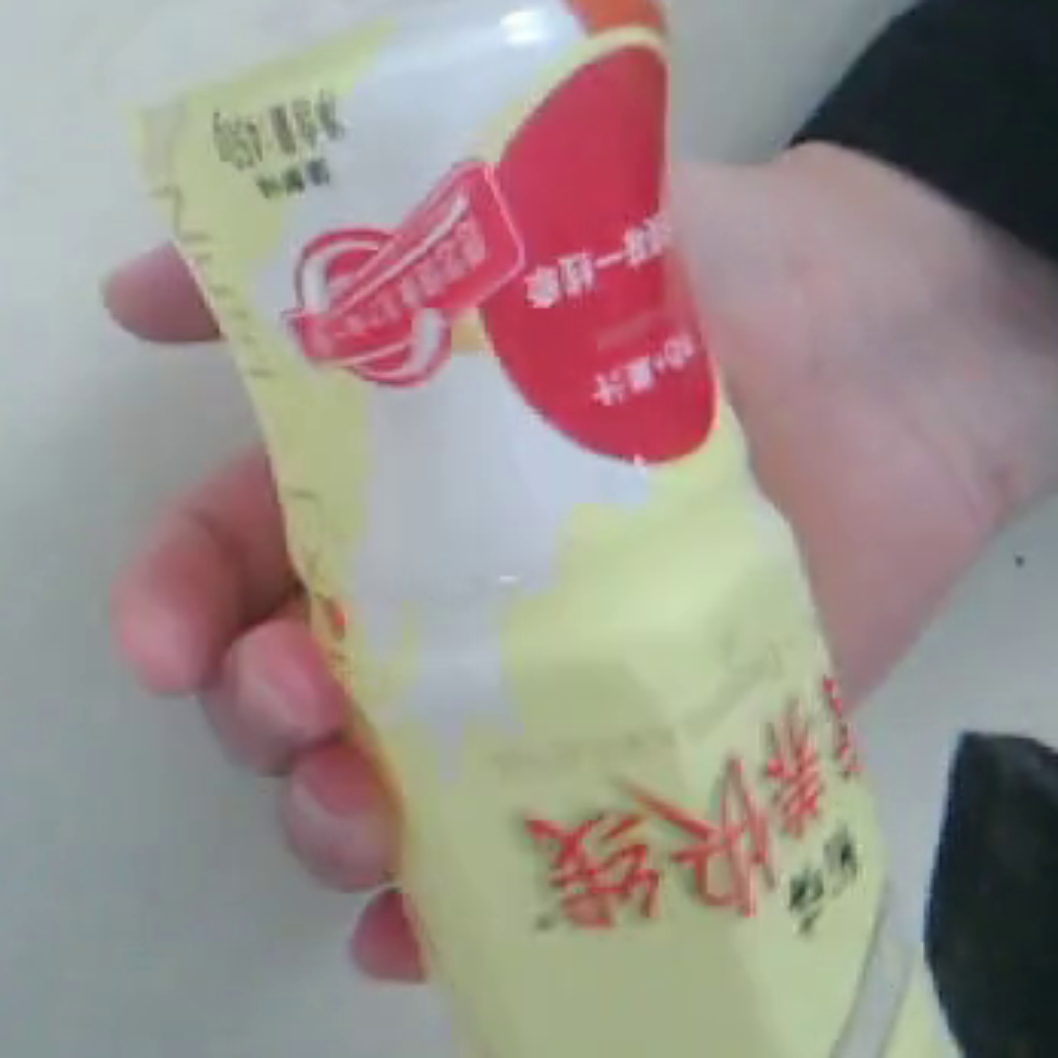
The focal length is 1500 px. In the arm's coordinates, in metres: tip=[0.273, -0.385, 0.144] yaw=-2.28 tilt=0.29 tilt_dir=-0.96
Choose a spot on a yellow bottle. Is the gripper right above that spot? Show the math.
Yellow bottle: pixel (660, 812)
Spot straight below the gripper: (333, 694)
Error right in the image ~ 0.026 m
Error up in the image ~ -0.001 m
Image right, in the arm's axes = (cos(yaw), sin(yaw)) = (cos(-2.28), sin(-2.28)) = (-0.651, -0.759)
Image up, in the arm's axes = (-sin(yaw), cos(yaw)) = (0.759, -0.651)
Move = error right * image right + error up * image up = 0.026 * (-0.651, -0.759) + (-0.001) * (0.759, -0.651) = (-0.018, -0.019) m
Goal = tip + move = (0.273, -0.385) + (-0.018, -0.019) = (0.255, -0.404) m
Distance to move = sqrt((-0.018)**2 + (-0.019)**2) = 0.026 m
Lined up (within 0.02 m)? 0.026 >= 0.02, so no
